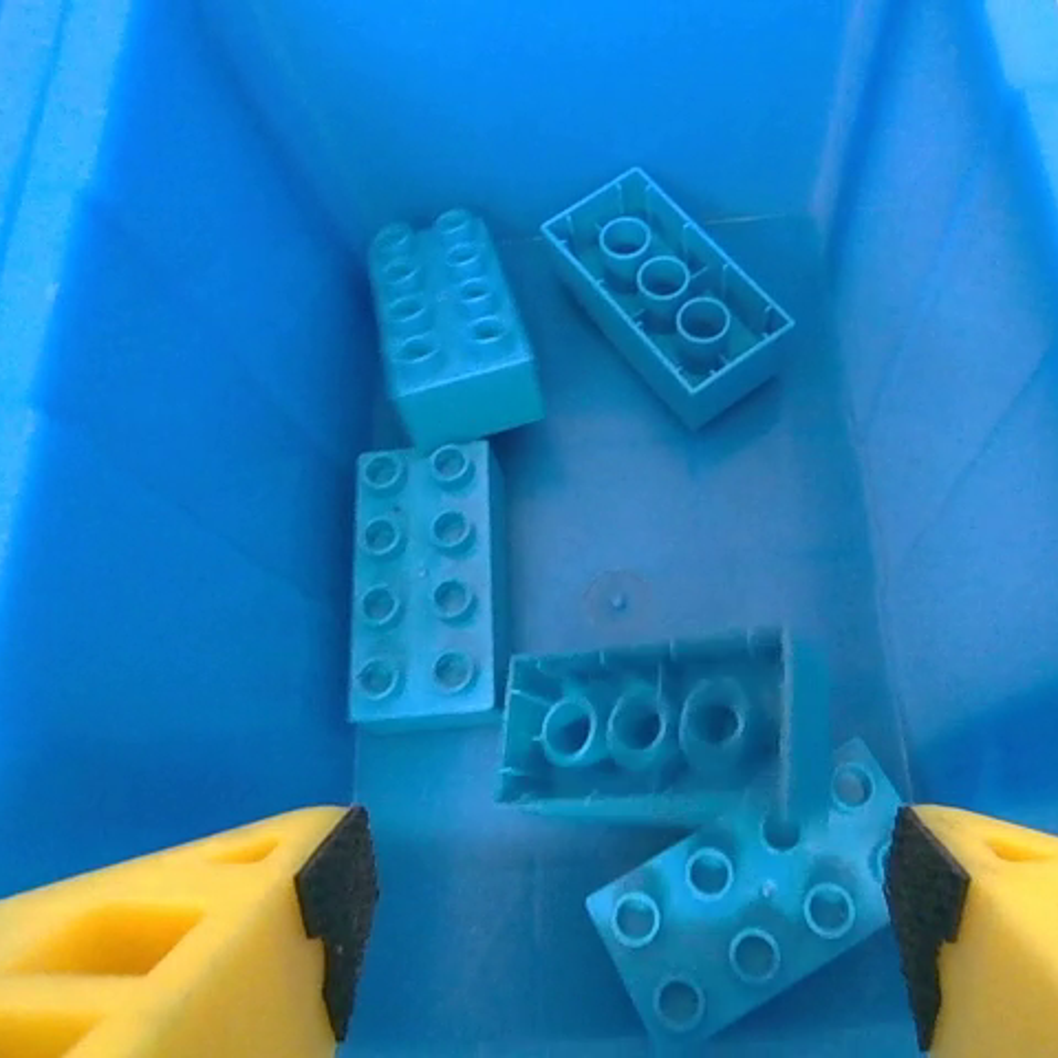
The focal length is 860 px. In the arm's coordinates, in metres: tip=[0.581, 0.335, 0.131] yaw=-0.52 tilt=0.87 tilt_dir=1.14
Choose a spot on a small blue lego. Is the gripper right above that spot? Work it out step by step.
Small blue lego: pixel (657, 732)
Going straight down, the gripper lands at: (672, 866)
Offset right in the picture ≈ -0.002 m
Offset up in the picture ≈ 0.023 m
Picture right, in the arm's axes = (cos(yaw), sin(yaw)) = (cos(-0.52), sin(-0.52)) = (0.868, -0.497)
Picture up, in the arm's axes = (-sin(yaw), cos(yaw)) = (0.497, 0.868)
Move = offset right × picture right + offset up × picture up = -0.002 × (0.868, -0.497) + 0.023 × (0.497, 0.868) = (0.010, 0.021) m
Target = tip + move = (0.581, 0.335) + (0.010, 0.021) = (0.591, 0.356) m
Length of the move = √(0.010² + 0.021²) = 0.023 m
Lined up (within 0.02 m)? 0.023 ≥ 0.02, so no
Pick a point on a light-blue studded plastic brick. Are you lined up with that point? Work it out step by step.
Light-blue studded plastic brick: pixel (693, 325)
Going straight down, the gripper lands at: (672, 866)
Offset right in the picture ≈ 0.007 m
Offset up in the picture ≈ 0.124 m
Picture right, in the arm's axes = (cos(yaw), sin(yaw)) = (cos(-0.52), sin(-0.52)) = (0.868, -0.497)
Picture up, in the arm's axes = (-sin(yaw), cos(yaw)) = (0.497, 0.868)
Move = offset right × picture right + offset up × picture up = 0.007 × (0.868, -0.497) + 0.124 × (0.497, 0.868) = (0.068, 0.104) m
Target = tip + move = (0.581, 0.335) + (0.068, 0.104) = (0.649, 0.439) m
Length of the move = √(0.068² + 0.104²) = 0.124 m
Lined up (within 0.02 m)? 0.124 ≥ 0.02, so no
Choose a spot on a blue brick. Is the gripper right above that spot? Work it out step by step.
Blue brick: pixel (761, 898)
Going straight down, the gripper lands at: (672, 866)
Offset right in the picture ≈ 0.017 m
Offset up in the picture ≈ -0.007 m
Picture right, in the arm's axes = (cos(yaw), sin(yaw)) = (cos(-0.52), sin(-0.52)) = (0.868, -0.497)
Picture up, in the arm's axes = (-sin(yaw), cos(yaw)) = (0.497, 0.868)
Move = offset right × picture right + offset up × picture up = 0.017 × (0.868, -0.497) + (-0.007) × (0.497, 0.868) = (0.011, -0.015) m
Target = tip + move = (0.581, 0.335) + (0.011, -0.015) = (0.592, 0.320) m
Length of the move = √(0.011² + (-0.015)²) = 0.019 m
Lined up (within 0.02 m)? 0.019 < 0.02, so yes
